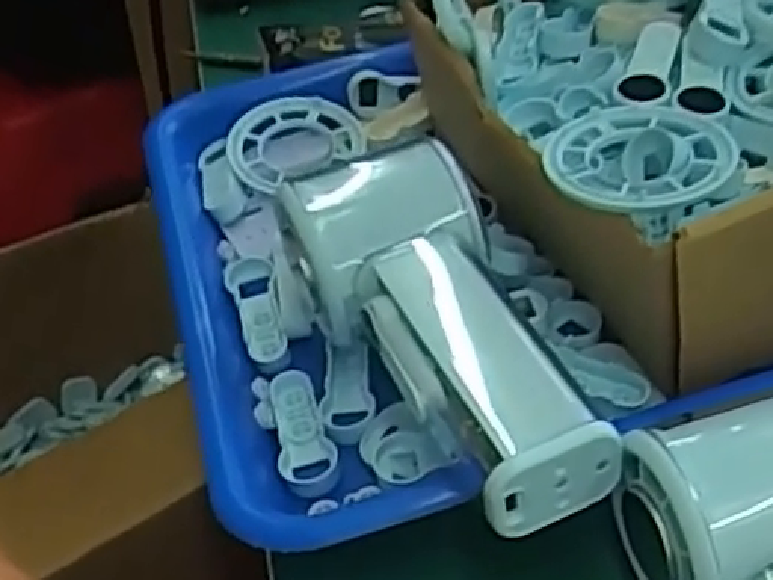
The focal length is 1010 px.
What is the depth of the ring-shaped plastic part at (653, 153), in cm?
30.8
